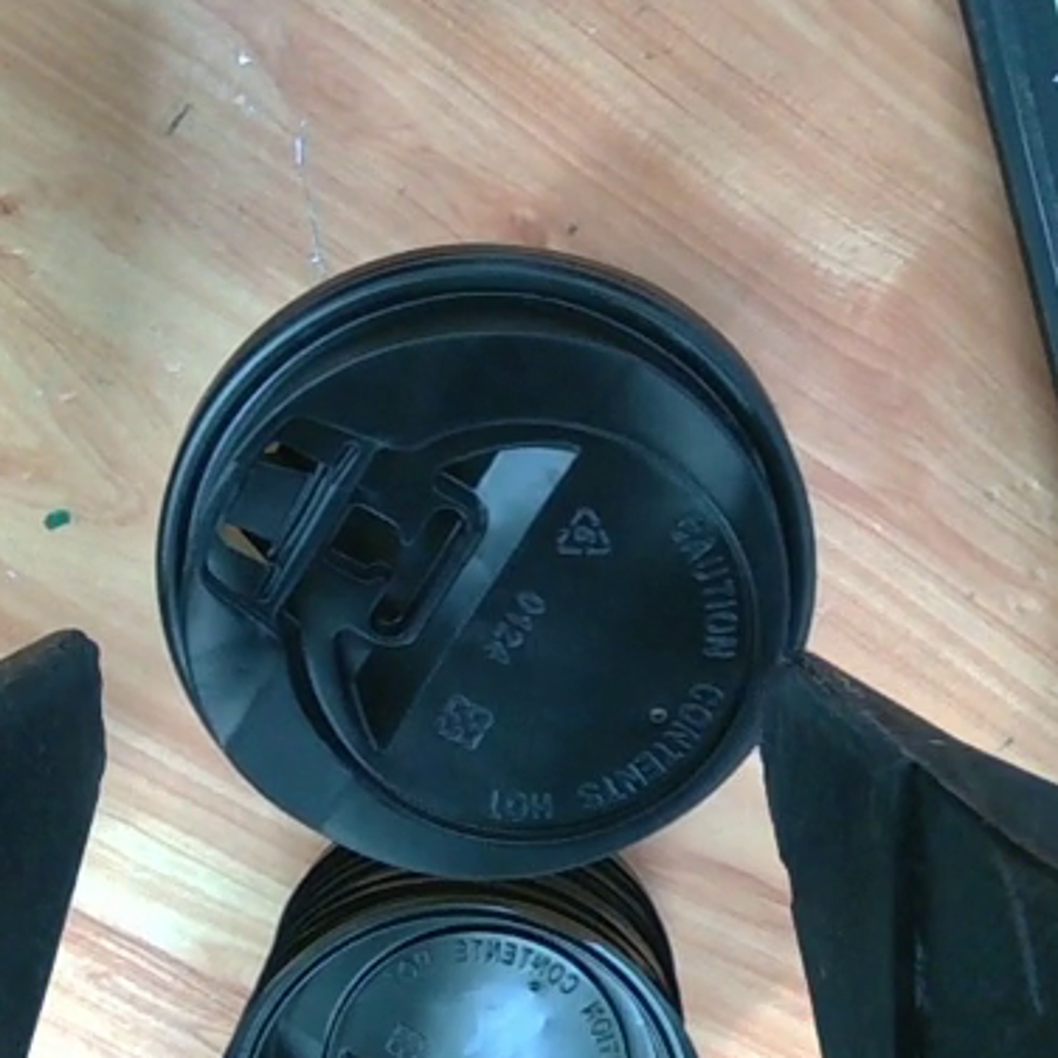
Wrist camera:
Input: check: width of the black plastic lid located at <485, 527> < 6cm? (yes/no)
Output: no
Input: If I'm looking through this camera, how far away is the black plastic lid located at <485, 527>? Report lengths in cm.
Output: 15.2
